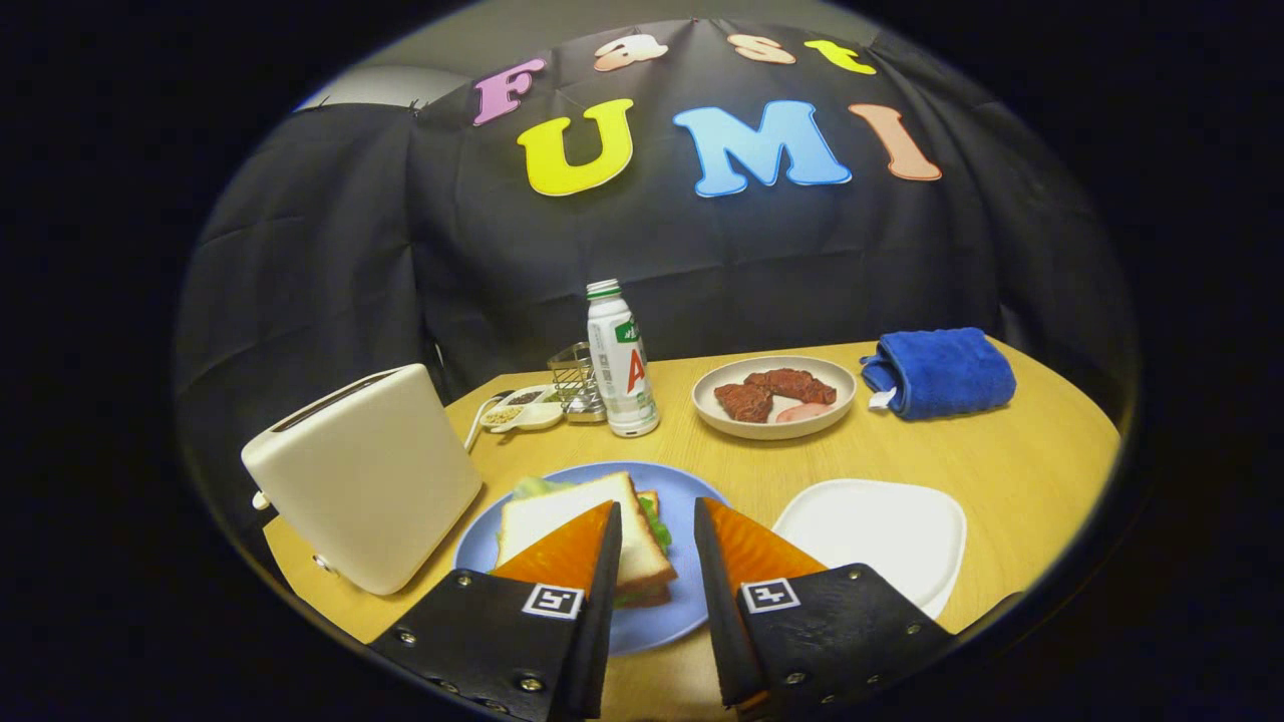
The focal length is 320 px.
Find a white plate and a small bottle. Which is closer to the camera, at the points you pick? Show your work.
White plate: pixel (885, 524), depth ≈ 15.5 cm
Small bottle: pixel (622, 377), depth ≈ 35.9 cm
Compare the depths: 15.5 < 35.9
Closer: white plate
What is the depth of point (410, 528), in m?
0.17
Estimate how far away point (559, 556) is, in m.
0.09
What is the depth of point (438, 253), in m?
0.75
